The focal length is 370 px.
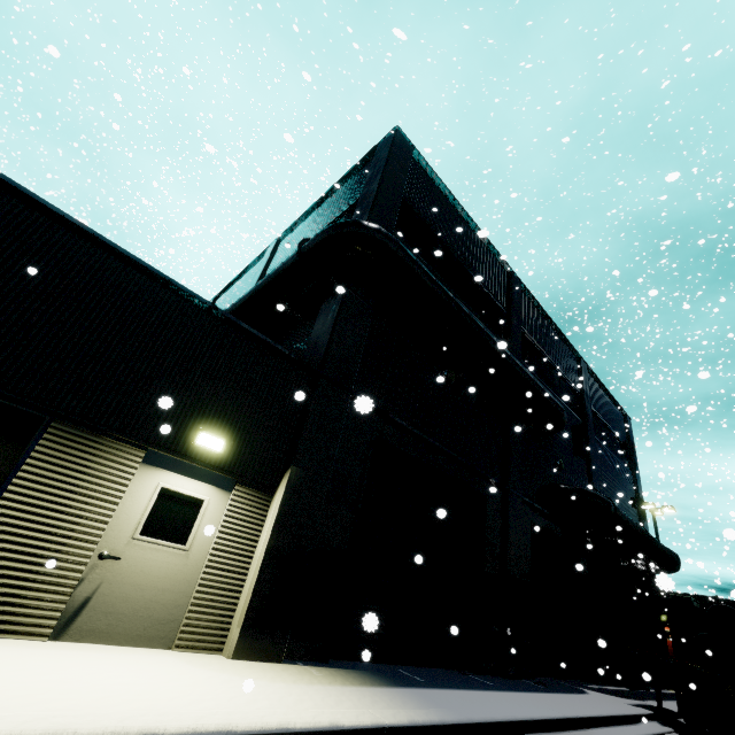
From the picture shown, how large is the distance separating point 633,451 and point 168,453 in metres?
28.0

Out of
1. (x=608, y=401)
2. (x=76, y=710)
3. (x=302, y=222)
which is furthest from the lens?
(x=608, y=401)

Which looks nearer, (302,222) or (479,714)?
(479,714)

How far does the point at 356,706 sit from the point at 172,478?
3.99 meters

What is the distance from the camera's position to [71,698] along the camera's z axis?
3.13 meters

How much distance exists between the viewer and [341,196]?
562 inches

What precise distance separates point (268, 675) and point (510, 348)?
13076 millimetres

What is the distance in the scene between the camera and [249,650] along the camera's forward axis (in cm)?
557

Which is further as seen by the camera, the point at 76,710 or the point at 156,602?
the point at 156,602

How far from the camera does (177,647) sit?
16.9 feet

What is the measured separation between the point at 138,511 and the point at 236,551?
1.64 m

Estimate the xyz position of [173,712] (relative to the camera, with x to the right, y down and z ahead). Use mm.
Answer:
(-1682, 2999, 3193)

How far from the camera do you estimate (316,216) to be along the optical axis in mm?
15656

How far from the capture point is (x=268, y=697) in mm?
4215

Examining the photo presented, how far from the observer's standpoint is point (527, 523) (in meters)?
12.8

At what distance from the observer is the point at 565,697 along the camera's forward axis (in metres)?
9.00

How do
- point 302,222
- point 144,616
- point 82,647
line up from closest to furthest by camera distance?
1. point 82,647
2. point 144,616
3. point 302,222

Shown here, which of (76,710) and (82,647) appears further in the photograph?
(82,647)

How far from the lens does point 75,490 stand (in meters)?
4.80

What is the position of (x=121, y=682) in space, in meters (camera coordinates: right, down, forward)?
(-2.46, 3.14, 3.67)

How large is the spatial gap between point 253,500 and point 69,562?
8.18 ft

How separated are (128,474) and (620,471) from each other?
83.1 ft

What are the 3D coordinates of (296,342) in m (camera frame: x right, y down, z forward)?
(-1.94, -0.68, 10.10)
